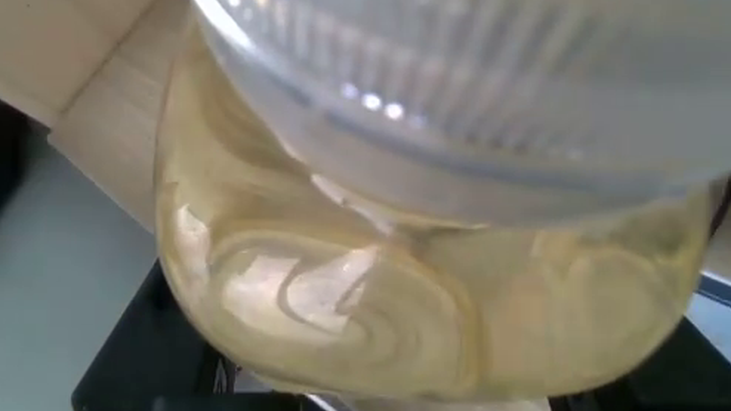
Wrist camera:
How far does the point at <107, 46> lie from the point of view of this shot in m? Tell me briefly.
About 0.574 m.
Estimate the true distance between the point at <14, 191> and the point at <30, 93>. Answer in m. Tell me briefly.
Around 1.241 m.
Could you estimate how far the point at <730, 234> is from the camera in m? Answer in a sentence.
It's about 0.361 m away.
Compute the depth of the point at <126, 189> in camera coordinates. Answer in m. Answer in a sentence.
The depth is 0.508 m.
